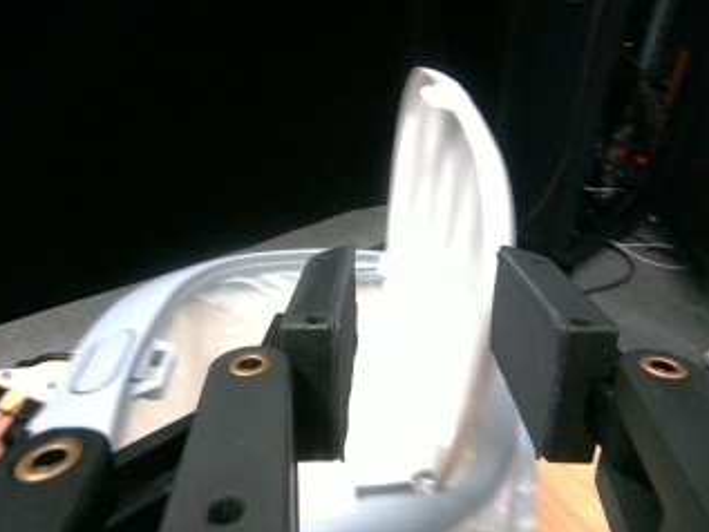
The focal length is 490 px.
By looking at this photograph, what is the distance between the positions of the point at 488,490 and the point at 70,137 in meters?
1.378

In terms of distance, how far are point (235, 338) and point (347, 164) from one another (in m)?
1.436

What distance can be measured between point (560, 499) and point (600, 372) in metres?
0.427

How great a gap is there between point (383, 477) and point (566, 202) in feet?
4.891

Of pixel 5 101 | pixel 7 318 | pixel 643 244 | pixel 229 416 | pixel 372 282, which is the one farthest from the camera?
pixel 643 244

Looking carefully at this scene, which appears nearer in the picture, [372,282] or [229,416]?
[229,416]

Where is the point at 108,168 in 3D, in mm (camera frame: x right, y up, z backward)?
(-661, 262, -1333)

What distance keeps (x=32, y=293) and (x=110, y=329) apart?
1.408 meters

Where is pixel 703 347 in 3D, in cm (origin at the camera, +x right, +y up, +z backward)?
(104.4, -24.4, -139.4)

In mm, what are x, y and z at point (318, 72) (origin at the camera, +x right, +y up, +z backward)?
(-106, 585, -1474)

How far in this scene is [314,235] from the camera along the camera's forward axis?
5.715 ft

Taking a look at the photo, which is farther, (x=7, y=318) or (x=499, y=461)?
(x=7, y=318)

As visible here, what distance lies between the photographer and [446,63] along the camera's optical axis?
4.776 feet

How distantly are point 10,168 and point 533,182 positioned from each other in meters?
1.442

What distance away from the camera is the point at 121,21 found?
1.173m

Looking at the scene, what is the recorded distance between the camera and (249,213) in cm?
161.6

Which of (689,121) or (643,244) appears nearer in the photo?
(689,121)

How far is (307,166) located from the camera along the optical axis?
162.7cm

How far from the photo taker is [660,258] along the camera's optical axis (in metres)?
1.786

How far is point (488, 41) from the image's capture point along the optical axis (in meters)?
1.341

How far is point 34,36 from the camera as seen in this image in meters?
1.113

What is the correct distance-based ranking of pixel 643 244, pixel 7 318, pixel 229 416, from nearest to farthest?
1. pixel 229 416
2. pixel 7 318
3. pixel 643 244

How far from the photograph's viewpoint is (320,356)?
0.249ft
